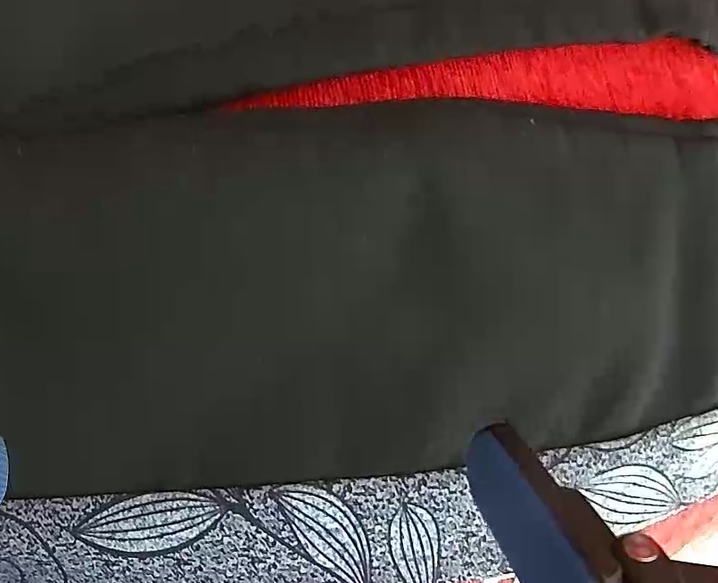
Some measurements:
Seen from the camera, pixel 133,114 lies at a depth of 0.159 meters.
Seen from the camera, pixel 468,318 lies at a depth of 0.174 meters.
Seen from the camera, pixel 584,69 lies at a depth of 0.199 meters.
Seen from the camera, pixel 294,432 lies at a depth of 0.168 meters.
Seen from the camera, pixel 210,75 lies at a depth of 0.166 meters.
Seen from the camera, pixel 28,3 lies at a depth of 0.153 meters.
